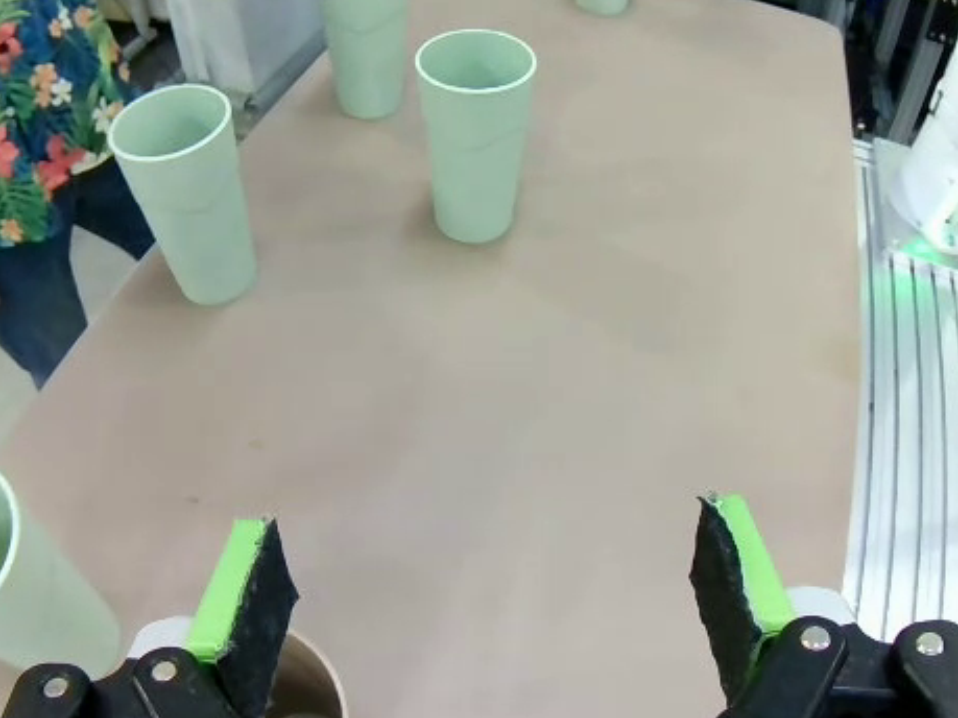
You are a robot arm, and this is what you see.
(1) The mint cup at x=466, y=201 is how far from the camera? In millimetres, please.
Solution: 594
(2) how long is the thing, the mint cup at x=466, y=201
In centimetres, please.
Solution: 17.4
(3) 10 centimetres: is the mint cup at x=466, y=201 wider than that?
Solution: no
